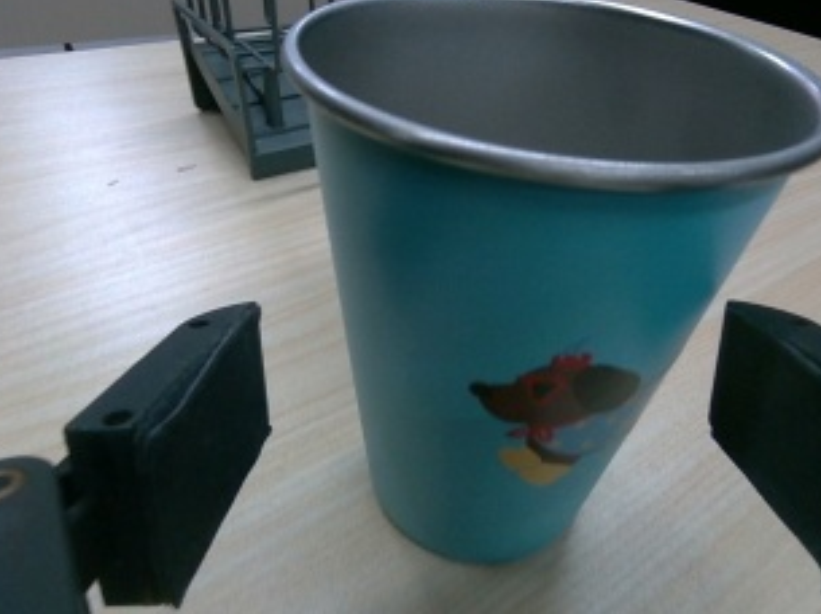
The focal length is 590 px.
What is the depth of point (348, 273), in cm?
9.8
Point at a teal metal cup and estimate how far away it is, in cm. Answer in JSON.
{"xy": [563, 138], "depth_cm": 13.8}
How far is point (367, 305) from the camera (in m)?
0.10
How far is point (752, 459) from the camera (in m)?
0.09
